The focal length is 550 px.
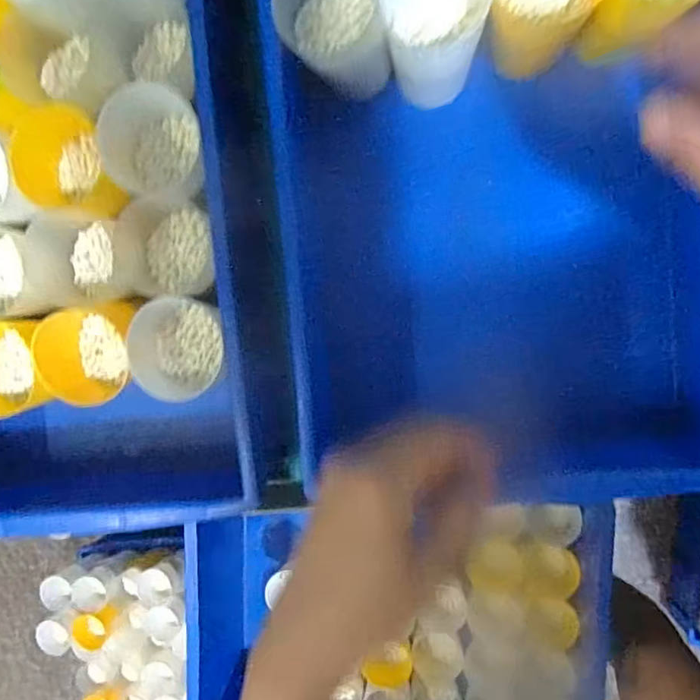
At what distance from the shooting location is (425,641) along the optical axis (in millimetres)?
678

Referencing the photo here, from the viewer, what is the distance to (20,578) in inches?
45.25

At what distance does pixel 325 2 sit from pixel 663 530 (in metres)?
1.03

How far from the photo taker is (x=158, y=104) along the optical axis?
0.38 m

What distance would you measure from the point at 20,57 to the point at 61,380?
0.683ft

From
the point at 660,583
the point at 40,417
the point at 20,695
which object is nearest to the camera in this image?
the point at 40,417

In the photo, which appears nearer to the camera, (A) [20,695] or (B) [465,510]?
(B) [465,510]

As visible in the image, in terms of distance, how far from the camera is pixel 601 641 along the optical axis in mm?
623

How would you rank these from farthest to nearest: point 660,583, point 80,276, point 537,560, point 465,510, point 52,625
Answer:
point 660,583
point 52,625
point 537,560
point 80,276
point 465,510

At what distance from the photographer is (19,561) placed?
1.15 meters

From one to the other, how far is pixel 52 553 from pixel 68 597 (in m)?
0.24

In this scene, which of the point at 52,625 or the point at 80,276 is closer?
the point at 80,276

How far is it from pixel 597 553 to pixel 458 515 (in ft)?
1.60

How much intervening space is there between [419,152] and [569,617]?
55.1 centimetres

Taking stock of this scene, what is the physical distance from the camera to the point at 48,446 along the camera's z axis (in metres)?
0.47

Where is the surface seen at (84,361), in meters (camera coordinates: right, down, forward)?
(-0.190, 0.010, 0.392)

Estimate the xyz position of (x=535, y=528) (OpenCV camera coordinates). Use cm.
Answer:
(22.2, 21.5, 64.9)

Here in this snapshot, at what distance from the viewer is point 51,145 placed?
384 mm

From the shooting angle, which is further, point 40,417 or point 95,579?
point 95,579

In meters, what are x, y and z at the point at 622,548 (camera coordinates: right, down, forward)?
(0.522, 0.384, 1.041)

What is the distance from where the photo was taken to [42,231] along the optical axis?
0.36 m

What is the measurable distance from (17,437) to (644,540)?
41.08 inches

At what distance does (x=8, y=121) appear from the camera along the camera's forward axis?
0.36 metres
